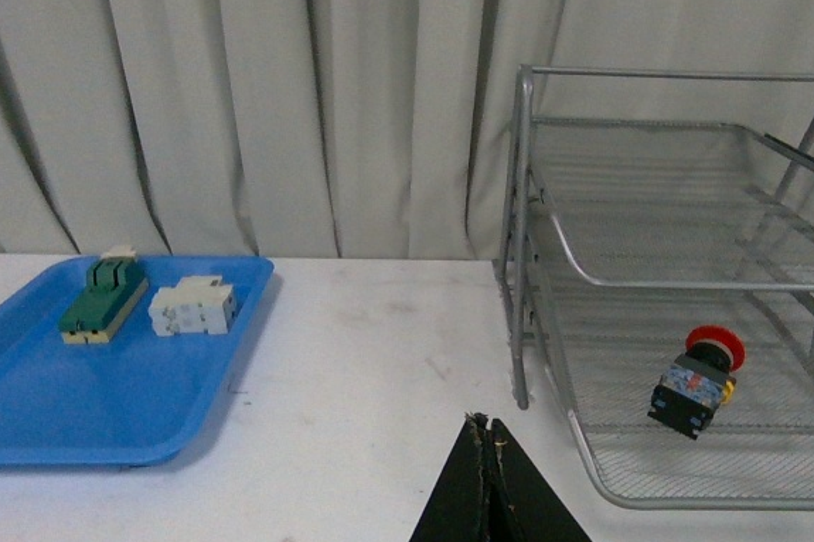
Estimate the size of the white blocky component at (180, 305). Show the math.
True size ≈ 8.4 cm
Opposite edges: (149, 307), (233, 303)
Size in the image = √((233 - 149)² + (307 - 303)²) = 84 px
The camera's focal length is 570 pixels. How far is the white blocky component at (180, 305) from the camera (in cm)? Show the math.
Depth = focal length × true size / size in the image = 570 × 8.4 / 84 = 57.0 cm
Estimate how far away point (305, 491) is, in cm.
41.4
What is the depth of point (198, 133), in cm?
63.5
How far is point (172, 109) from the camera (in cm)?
62.4
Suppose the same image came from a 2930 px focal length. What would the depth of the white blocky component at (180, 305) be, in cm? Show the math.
Depth = focal length × true size / size in the image = 2930 × 8.4 / 84 = 293.0 cm
